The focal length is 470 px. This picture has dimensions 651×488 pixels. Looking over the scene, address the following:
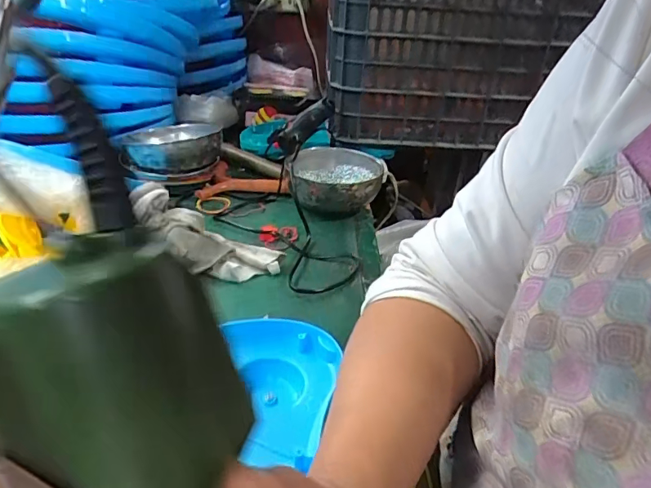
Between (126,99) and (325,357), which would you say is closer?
(325,357)

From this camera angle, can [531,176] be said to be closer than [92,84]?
Yes

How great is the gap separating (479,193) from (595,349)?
134 mm

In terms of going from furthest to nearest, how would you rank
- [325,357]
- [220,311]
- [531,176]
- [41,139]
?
1. [41,139]
2. [220,311]
3. [325,357]
4. [531,176]

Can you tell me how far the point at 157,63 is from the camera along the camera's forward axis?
2.300ft

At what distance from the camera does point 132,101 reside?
680mm

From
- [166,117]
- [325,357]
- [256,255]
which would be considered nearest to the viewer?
[325,357]

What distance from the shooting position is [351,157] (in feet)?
2.384

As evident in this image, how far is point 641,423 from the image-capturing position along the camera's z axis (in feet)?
0.543

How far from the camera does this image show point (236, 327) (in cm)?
39.3

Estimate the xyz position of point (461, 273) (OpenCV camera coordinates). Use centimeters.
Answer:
(8.8, 1.9, 30.0)

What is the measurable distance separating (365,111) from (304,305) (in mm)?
352

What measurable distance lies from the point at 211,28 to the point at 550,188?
2.303ft

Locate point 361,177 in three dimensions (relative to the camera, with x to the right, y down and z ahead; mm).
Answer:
(54, -100, 700)

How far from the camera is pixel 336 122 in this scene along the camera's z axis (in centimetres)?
76.9

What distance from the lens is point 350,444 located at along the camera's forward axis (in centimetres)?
22.2

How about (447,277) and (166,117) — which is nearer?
(447,277)

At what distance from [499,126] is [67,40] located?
61.9 centimetres

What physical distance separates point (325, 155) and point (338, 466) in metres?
0.561

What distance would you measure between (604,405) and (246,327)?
278 mm

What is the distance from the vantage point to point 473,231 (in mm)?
291

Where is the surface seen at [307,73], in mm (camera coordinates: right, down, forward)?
(-36, -340, 932)

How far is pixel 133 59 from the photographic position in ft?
2.168
